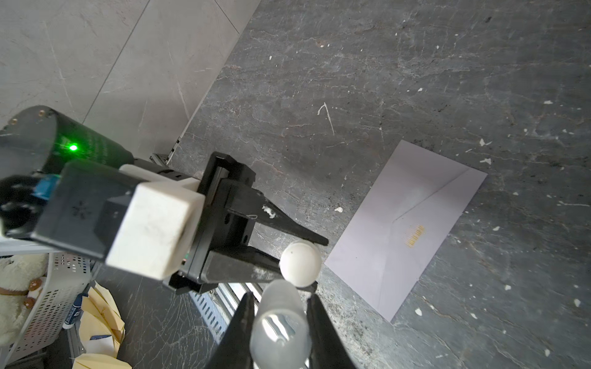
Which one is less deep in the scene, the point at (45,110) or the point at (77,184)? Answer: Closer: the point at (77,184)
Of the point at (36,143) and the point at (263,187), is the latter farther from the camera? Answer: yes
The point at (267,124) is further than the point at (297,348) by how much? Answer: Depth difference is 37.8 cm.
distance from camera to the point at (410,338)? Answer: 26.5 cm.
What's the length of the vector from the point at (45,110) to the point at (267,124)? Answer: About 35.6 cm apart.
